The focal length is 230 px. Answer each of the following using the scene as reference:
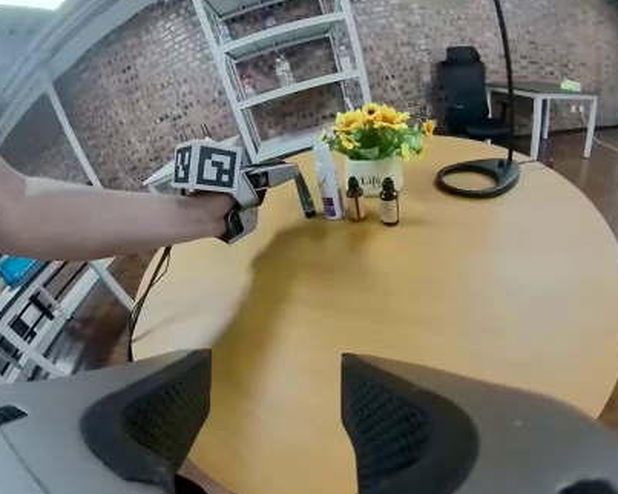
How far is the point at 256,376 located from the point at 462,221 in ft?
1.261

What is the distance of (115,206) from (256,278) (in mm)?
234

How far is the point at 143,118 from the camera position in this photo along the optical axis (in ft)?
6.450

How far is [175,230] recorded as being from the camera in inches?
11.27

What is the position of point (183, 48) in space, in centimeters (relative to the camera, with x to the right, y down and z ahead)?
(-118.0, -197.0, 162.6)

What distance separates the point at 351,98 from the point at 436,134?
1.041 m

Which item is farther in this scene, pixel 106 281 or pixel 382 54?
pixel 382 54

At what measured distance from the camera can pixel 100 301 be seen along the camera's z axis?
180.6cm

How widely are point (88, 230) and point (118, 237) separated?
0.129ft

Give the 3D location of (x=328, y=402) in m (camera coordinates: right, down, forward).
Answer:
(0.022, 0.150, 0.202)

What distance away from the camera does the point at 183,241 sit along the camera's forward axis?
12.07 inches

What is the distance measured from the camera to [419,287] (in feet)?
0.929

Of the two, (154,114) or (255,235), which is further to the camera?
(154,114)

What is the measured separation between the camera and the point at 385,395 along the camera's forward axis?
6.9 cm

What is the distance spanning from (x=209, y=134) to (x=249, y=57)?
0.881 m

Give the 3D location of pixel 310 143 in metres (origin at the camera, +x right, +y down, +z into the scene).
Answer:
(0.024, -0.823, 1.747)

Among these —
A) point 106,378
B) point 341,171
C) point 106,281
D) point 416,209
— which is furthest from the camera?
point 106,281

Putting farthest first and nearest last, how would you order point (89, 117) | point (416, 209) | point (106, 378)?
point (89, 117)
point (416, 209)
point (106, 378)

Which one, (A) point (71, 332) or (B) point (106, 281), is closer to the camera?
(B) point (106, 281)

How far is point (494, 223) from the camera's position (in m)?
0.333

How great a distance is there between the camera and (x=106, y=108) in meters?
1.811

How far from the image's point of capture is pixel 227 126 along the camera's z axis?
6.994 ft

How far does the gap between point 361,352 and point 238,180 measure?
0.269m
